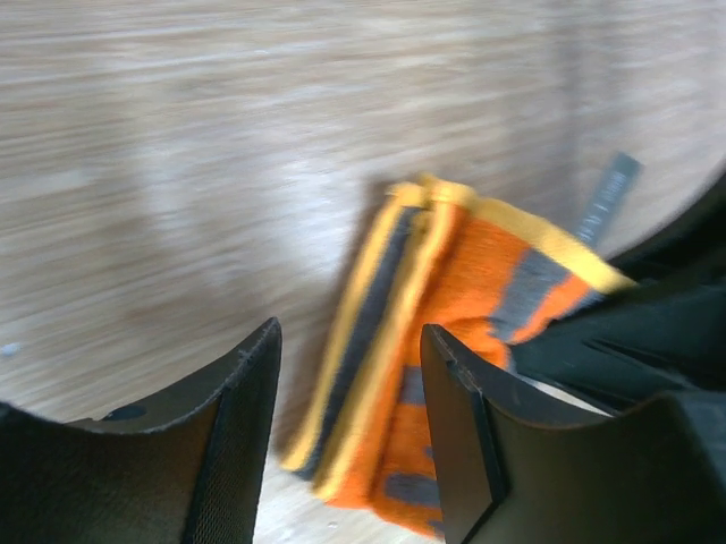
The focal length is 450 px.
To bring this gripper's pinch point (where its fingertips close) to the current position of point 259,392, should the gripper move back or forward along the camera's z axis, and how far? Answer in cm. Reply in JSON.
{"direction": "back", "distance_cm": 3.8}

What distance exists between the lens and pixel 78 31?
4.46 inches

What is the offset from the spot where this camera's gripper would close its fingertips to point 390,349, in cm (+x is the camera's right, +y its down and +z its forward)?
(1.3, 0.9, 1.1)

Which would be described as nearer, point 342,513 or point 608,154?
point 342,513

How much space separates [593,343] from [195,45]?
164 mm

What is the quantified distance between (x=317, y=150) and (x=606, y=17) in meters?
0.172

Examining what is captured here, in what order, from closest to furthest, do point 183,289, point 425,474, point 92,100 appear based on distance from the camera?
point 92,100, point 183,289, point 425,474

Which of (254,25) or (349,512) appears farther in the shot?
(349,512)

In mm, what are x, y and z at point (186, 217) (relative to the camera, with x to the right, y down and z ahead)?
(-54, -17, 135)

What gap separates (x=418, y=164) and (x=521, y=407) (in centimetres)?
12.0

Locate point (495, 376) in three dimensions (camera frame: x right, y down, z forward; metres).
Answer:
(0.028, 0.022, 0.094)

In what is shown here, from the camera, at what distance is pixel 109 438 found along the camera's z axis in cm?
4.4

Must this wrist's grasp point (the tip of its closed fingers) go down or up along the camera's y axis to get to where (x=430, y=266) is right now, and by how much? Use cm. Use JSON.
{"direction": "up", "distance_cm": 2.1}

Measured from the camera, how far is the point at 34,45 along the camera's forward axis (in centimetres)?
10.9

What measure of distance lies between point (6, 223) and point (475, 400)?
12.2cm

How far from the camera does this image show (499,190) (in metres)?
0.200

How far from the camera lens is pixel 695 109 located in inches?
10.85

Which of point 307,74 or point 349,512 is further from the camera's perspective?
point 349,512

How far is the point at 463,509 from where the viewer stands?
0.089 meters

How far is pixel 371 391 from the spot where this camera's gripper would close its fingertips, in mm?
27

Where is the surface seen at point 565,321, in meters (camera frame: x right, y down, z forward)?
(0.074, 0.017, 0.163)

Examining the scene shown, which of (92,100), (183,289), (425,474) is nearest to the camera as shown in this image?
(92,100)

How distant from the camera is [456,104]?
179mm

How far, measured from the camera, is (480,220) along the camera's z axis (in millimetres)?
157

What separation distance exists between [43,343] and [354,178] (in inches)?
4.26

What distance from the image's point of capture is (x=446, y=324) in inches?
6.40

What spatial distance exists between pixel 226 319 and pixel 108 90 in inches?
2.91
